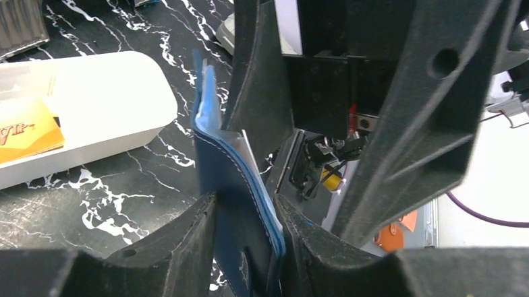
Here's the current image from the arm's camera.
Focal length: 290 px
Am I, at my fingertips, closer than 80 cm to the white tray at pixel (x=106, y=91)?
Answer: yes
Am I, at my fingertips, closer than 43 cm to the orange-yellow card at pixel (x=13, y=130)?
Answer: yes
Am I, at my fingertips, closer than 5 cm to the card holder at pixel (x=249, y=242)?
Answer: yes
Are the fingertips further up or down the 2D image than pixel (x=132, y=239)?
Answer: up
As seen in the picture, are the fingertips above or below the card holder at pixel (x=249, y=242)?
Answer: above
